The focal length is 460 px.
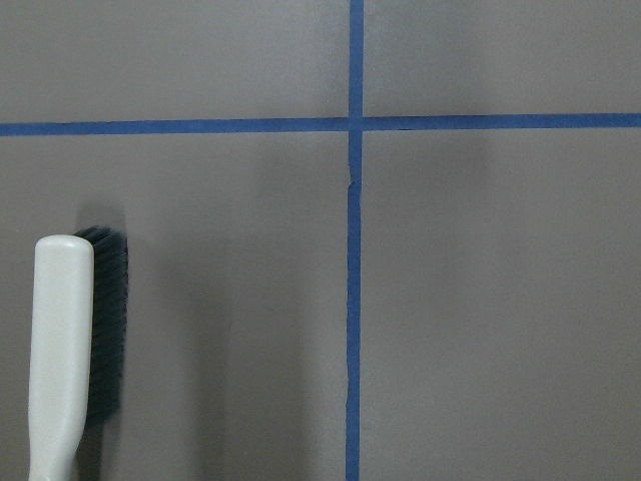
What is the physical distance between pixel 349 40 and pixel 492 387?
0.892ft

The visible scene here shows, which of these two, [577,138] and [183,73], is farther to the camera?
[183,73]

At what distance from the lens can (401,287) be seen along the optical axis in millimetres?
338

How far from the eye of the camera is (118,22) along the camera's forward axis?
353mm

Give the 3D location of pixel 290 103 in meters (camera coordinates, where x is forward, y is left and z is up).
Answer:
(0.343, 0.023, 0.100)

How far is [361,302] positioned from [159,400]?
17.2 cm

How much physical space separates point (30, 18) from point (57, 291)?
22.1cm

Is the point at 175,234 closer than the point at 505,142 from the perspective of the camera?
No

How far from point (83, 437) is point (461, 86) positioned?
0.389 meters

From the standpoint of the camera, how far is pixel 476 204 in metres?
0.332

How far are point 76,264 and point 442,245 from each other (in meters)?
0.250

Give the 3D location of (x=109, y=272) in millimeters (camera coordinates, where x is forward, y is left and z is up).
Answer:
(348, 159, -25)

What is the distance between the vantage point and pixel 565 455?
0.329m

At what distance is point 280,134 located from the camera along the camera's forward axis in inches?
13.54

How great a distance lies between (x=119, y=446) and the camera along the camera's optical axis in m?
0.357

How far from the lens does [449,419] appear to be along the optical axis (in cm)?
33.6

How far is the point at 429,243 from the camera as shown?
0.336 m

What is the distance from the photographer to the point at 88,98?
14.02 inches

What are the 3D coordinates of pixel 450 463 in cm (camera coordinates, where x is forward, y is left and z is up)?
(33.6, -9.3, -16.3)

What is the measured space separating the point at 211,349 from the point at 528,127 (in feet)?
0.926
